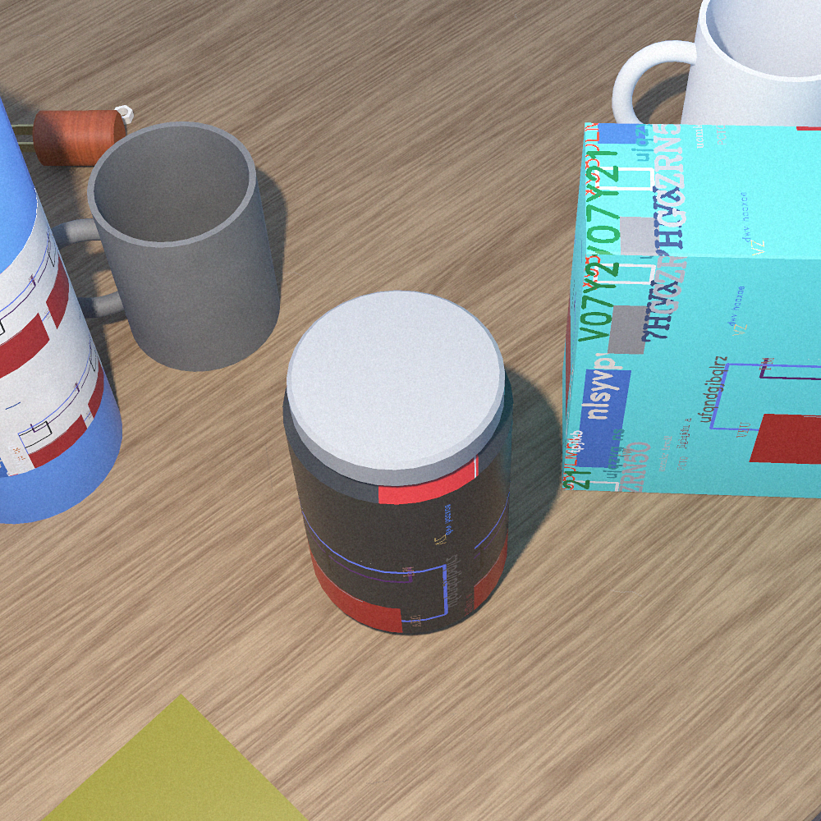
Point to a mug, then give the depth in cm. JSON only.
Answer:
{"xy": [193, 279], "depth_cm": 62.0}

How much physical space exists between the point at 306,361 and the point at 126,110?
0.32 m

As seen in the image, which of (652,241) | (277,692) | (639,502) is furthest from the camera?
(639,502)

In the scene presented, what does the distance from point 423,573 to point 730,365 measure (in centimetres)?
14.4

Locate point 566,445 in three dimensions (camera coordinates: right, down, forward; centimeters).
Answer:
(6.7, 1.5, 60.1)

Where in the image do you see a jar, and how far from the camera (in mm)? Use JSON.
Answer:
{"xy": [401, 457], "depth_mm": 488}

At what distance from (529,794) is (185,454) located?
22.1cm

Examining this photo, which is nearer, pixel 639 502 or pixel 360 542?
pixel 360 542

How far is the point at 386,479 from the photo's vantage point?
0.49 metres

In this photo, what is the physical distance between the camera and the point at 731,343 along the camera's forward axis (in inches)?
21.03

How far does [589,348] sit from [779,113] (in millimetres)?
184

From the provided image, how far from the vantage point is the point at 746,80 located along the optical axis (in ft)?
2.10

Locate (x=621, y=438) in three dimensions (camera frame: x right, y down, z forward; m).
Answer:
(0.089, 0.012, 0.594)

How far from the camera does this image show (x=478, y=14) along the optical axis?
0.81 metres

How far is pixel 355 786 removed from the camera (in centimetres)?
56.2

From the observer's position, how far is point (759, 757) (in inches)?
22.12

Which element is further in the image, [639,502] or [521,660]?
[639,502]

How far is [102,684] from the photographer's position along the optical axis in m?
0.59

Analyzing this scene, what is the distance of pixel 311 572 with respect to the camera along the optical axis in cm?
61.5
